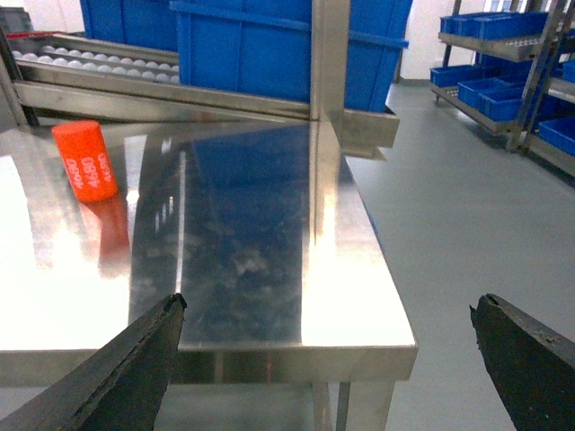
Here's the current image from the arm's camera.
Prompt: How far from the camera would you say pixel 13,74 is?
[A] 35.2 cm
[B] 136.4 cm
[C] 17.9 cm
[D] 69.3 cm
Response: D

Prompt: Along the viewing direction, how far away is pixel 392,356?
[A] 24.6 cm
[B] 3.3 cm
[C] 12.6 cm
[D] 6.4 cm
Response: A

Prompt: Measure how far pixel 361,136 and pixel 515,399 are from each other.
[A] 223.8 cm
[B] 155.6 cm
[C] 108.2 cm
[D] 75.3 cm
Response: D

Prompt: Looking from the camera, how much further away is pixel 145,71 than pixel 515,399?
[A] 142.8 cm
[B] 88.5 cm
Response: B

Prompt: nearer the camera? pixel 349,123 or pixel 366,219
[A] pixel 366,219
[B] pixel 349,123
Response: A

